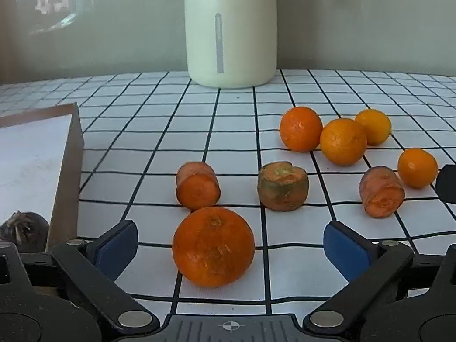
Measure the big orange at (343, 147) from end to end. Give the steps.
True size: about 3.8 cm
Opposite edges: (343, 118), (343, 165)
Size in pixels = 165 - 118 = 47 px
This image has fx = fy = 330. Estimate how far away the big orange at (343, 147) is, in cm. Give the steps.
Depth = focal length * true size / size in pixels = 330 * 3.8 / 47 = 26.7 cm
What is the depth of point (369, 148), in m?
0.289
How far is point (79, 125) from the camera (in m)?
0.285
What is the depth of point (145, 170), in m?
0.268
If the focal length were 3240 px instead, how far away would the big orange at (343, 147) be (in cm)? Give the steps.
Depth = focal length * true size / size in pixels = 3240 * 3.8 / 47 = 262.0 cm
